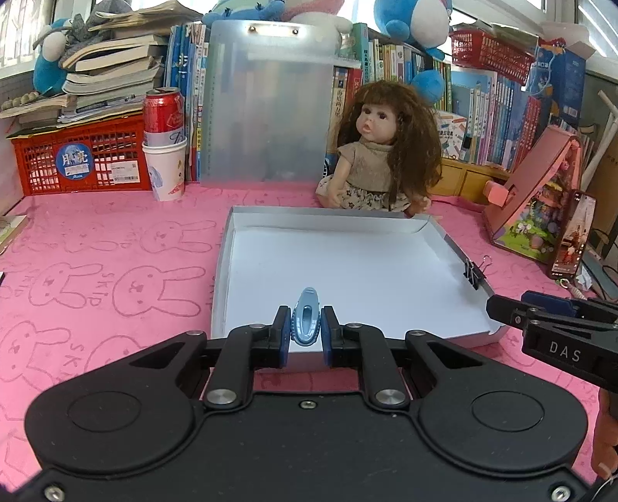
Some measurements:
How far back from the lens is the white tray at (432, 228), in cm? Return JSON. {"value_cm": 41.6}
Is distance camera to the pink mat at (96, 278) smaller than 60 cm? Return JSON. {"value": true}
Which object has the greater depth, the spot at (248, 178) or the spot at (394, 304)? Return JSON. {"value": "spot at (248, 178)"}
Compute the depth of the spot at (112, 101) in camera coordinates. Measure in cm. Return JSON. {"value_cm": 36.1}
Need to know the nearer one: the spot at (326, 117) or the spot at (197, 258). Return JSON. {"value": "spot at (197, 258)"}
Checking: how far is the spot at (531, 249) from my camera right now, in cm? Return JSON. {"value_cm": 42.0}
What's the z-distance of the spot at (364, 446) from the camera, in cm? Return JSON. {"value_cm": 4.5}
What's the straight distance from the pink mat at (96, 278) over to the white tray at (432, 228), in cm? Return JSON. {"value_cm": 46.8}
